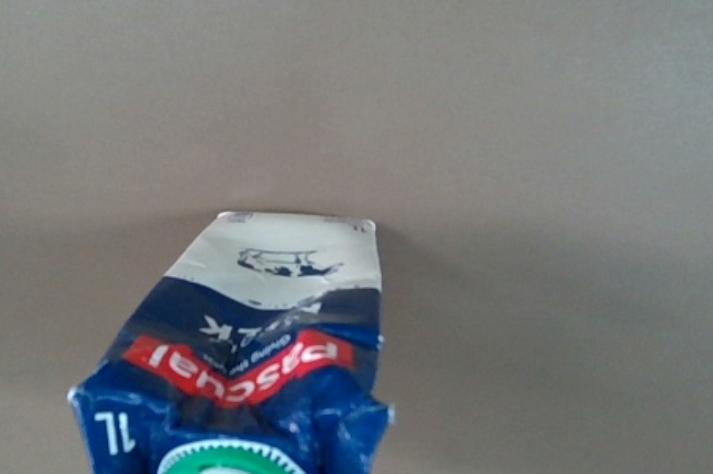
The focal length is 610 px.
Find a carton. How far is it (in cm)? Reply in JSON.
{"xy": [242, 366], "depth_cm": 15.7}
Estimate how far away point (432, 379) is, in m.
0.322
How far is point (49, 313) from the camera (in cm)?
32.1
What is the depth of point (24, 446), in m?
0.346
